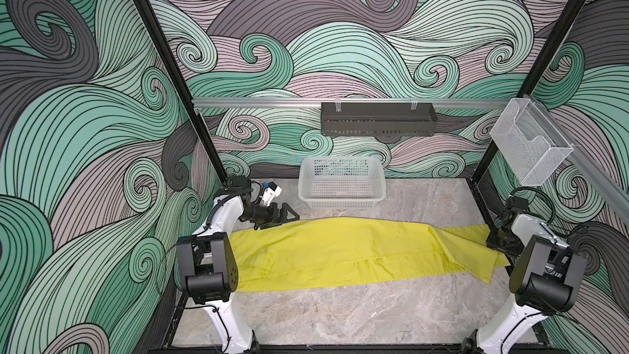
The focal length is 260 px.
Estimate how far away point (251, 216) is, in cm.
79.5
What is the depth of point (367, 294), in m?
0.892
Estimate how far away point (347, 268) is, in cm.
94.4
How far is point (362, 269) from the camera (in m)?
0.944
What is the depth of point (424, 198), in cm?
117.1
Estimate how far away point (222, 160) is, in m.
1.195
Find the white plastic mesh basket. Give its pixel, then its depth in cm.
(327, 183), 121.4 cm
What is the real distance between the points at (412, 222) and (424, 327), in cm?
40.3
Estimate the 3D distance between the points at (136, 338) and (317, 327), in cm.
50.3
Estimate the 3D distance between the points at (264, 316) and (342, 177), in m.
0.668
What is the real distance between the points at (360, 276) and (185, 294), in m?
0.564
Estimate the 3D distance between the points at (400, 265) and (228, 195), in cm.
63.4
